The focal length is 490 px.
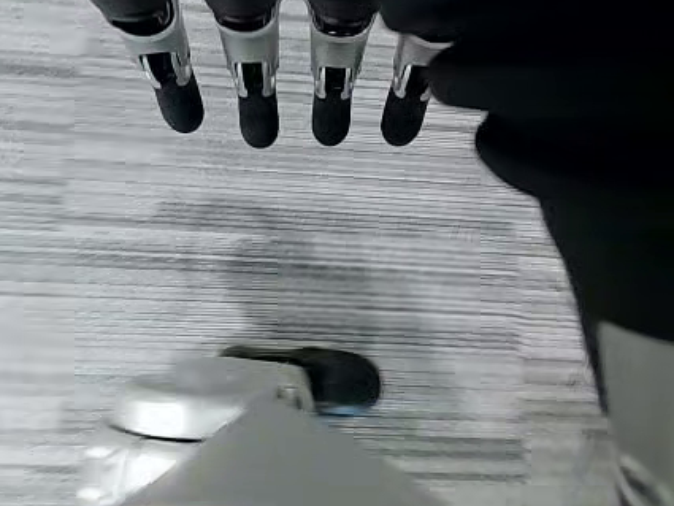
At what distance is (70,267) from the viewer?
0.515m

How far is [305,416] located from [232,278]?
1.095ft

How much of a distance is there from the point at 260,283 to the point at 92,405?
21.7 centimetres

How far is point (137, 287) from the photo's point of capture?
0.524 m

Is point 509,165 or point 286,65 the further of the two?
point 286,65

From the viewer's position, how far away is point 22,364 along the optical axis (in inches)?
19.58

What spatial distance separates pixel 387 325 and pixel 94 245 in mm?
338

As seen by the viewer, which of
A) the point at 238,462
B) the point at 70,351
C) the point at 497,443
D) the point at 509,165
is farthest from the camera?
the point at 497,443

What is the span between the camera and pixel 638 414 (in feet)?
0.278

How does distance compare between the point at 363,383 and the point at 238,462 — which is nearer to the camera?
the point at 238,462

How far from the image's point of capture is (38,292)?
507mm

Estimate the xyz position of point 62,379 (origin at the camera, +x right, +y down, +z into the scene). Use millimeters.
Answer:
(-289, 134, 502)

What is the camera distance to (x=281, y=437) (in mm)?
189

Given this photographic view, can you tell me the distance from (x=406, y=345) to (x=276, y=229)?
0.196 meters

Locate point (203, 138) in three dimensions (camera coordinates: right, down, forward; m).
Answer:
(-0.155, -0.133, 0.560)

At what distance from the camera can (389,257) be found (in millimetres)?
581

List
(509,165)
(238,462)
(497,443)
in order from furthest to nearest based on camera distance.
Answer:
(497,443) > (238,462) > (509,165)

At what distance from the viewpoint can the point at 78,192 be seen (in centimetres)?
52.6

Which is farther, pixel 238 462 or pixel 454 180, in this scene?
pixel 454 180

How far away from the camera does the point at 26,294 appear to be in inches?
19.87

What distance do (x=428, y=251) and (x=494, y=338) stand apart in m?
0.122

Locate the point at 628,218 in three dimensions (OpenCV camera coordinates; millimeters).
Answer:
(36, -4, 66)

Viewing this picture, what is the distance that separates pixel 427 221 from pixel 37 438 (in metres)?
0.485
